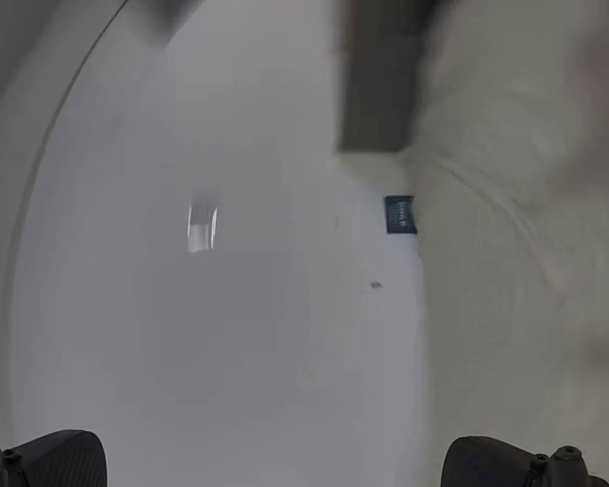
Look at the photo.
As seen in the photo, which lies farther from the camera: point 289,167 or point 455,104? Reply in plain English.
Point 289,167, it's more distant.

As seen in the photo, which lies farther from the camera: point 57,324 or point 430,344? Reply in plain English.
Point 57,324, it's more distant.

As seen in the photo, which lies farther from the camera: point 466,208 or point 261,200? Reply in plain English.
Point 261,200, it's more distant.

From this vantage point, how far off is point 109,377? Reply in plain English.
I'd say 1.22 metres.

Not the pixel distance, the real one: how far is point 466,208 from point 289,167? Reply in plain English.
Just about 0.93 metres.

